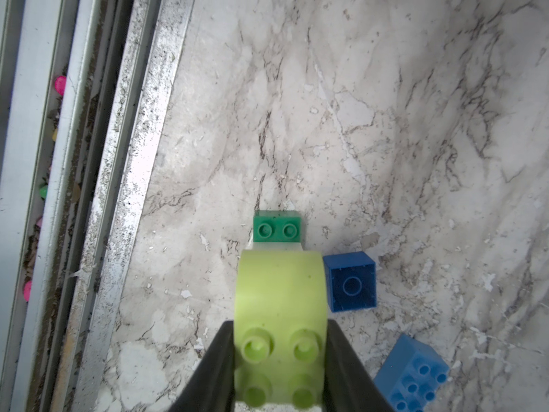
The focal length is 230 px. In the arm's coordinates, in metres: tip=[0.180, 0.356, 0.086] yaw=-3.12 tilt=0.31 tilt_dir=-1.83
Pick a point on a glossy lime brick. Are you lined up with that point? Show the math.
Glossy lime brick: pixel (280, 285)
Spot straight below the gripper: (274, 336)
Error right in the image ≈ 0.001 m
Error up in the image ≈ 0.026 m
Image right, in the arm's axes = (cos(yaw), sin(yaw)) = (cos(-3.12), sin(-3.12)) = (-1.000, -0.022)
Image up, in the arm's axes = (-sin(yaw), cos(yaw)) = (0.022, -1.000)
Move = error right × image right + error up × image up = 0.001 × (-1.000, -0.022) + 0.026 × (0.022, -1.000) = (0.000, -0.026) m
New position = tip + move = (0.180, 0.356) + (0.000, -0.026) = (0.180, 0.330) m
Length of the move = √(0.000² + (-0.026)²) = 0.026 m
Lined up (within 0.02 m)? 0.026 ≥ 0.02, so no
